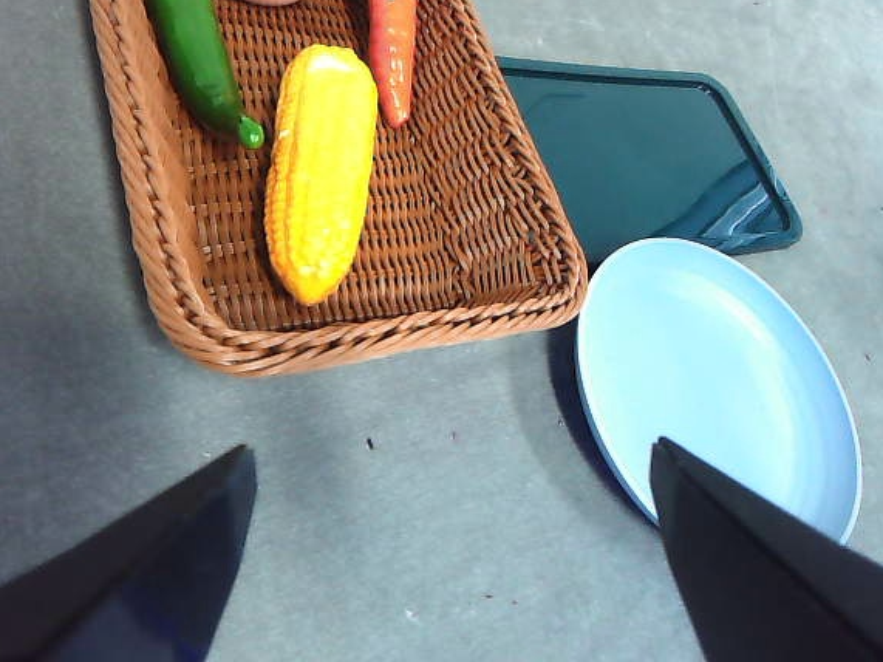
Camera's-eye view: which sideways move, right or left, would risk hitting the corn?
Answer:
Left
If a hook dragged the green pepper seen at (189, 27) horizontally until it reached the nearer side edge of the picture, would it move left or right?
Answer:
Left
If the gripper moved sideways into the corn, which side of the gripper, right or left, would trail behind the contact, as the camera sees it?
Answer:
Right
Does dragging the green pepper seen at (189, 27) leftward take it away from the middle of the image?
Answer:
Yes
